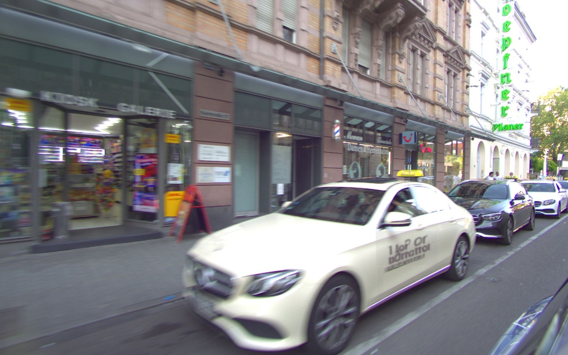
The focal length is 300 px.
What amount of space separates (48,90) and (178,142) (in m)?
2.48

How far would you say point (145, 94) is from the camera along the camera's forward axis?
6.01 metres

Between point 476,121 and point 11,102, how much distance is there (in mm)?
22709

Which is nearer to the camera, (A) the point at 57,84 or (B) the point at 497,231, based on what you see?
(A) the point at 57,84

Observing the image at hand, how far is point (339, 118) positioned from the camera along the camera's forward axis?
33.0 ft

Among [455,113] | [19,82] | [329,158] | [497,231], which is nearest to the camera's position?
[19,82]

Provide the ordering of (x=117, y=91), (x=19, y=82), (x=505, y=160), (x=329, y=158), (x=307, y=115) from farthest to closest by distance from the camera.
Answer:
1. (x=505, y=160)
2. (x=329, y=158)
3. (x=307, y=115)
4. (x=117, y=91)
5. (x=19, y=82)

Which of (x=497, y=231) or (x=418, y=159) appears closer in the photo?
(x=497, y=231)

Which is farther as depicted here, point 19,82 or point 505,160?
point 505,160

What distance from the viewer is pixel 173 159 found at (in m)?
7.46

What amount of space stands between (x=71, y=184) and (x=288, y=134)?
5.65 m

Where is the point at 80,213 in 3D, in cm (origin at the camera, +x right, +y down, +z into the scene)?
(-525, 89, 769)

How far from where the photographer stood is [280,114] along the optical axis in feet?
28.9

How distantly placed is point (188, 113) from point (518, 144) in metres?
32.0

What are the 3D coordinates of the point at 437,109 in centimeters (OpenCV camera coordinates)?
(793, -339, 1551)

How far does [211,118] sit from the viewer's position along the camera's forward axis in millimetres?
6973

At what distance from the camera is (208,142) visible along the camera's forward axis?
6.88 m

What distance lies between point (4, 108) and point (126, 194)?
8.60ft

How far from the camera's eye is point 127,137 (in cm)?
666

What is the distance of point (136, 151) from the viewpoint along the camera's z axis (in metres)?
6.67

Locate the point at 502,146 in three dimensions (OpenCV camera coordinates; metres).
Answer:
(17.69, -2.42, 24.31)

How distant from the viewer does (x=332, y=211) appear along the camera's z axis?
16.3ft

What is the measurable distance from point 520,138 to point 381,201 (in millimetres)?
32317
